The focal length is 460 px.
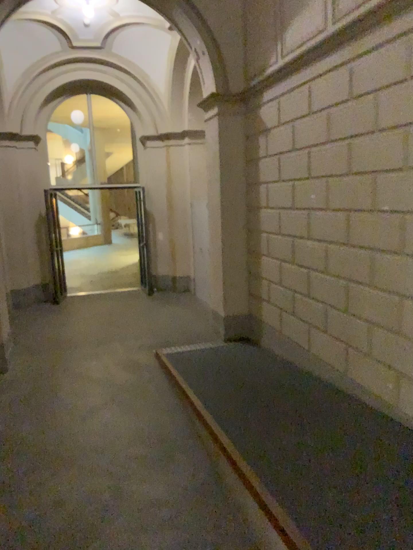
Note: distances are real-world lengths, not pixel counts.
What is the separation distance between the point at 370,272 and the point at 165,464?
6.74ft

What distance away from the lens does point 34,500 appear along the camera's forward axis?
299 cm

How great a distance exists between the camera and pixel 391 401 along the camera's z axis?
3.33 m

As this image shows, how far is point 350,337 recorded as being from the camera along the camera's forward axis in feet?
12.5

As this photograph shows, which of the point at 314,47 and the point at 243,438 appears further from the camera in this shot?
the point at 314,47

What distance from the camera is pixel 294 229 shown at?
4652mm

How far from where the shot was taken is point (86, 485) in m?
3.13

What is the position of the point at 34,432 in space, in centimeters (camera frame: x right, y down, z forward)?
(-144, 132, 385)

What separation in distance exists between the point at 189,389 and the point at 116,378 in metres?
1.20

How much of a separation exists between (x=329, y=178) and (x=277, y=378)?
1907 millimetres

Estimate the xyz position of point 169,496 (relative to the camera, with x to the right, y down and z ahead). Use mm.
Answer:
(-242, 1441, 2980)

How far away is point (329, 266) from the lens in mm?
4031

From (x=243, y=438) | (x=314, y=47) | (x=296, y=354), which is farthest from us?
(x=296, y=354)

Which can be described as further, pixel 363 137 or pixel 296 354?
pixel 296 354

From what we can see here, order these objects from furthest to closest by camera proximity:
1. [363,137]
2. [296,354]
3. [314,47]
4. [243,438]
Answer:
[296,354] → [314,47] → [363,137] → [243,438]

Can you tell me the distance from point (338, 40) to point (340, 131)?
0.69 metres

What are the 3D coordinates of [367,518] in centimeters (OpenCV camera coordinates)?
(77, 117, 221)

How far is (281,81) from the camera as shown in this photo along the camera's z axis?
4.56 metres

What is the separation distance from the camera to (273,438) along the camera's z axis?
3113mm

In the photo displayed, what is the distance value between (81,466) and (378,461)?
2041mm

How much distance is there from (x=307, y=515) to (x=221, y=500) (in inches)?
32.0

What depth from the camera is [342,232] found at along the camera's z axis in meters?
3.78
